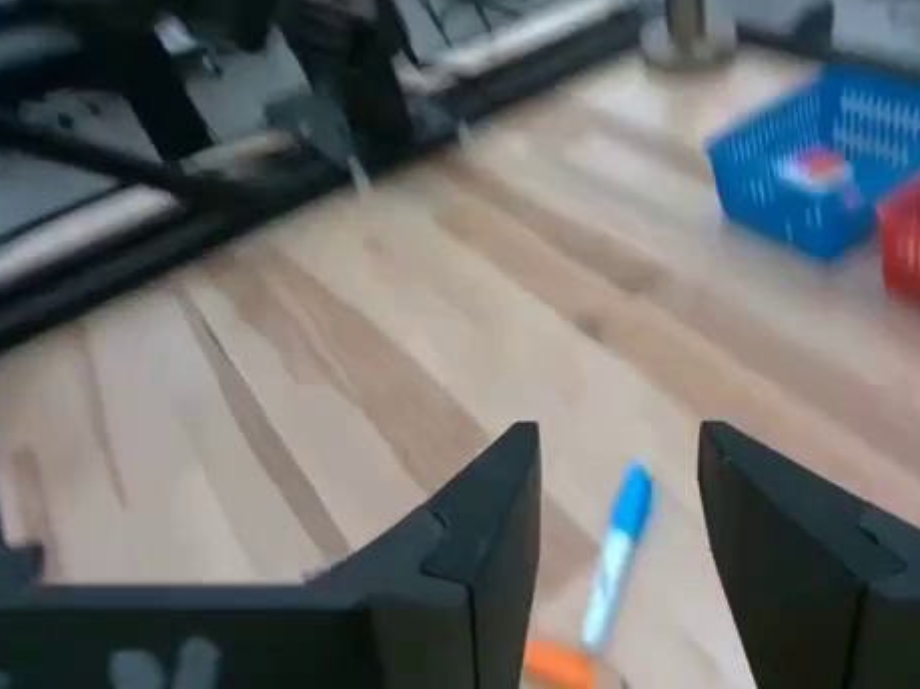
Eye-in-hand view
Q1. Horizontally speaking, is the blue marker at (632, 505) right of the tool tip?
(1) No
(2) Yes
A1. 2

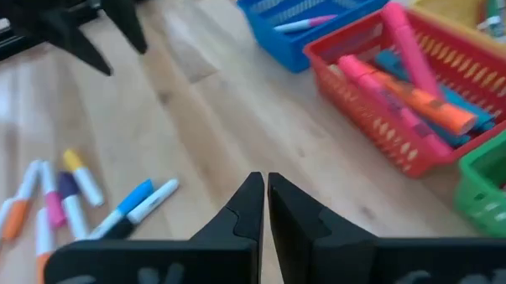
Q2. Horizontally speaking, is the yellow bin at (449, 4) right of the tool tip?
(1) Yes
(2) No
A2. 1

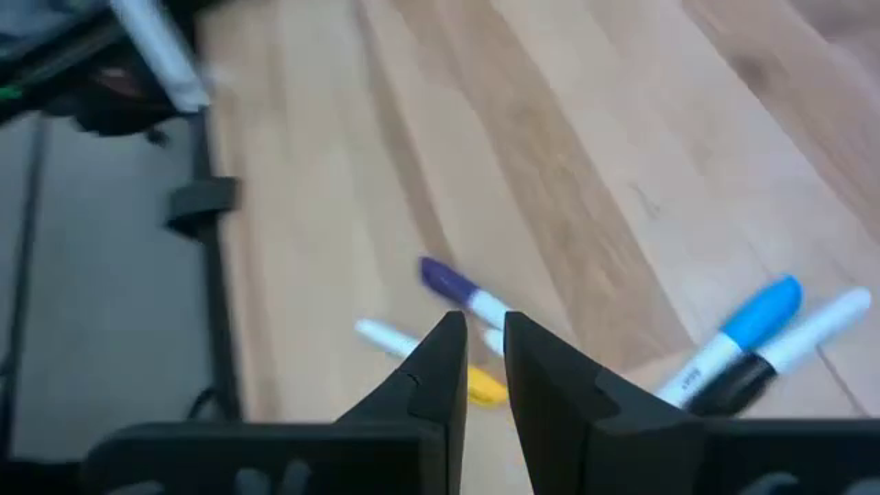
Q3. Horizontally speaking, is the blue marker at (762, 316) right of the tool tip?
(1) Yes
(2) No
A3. 1

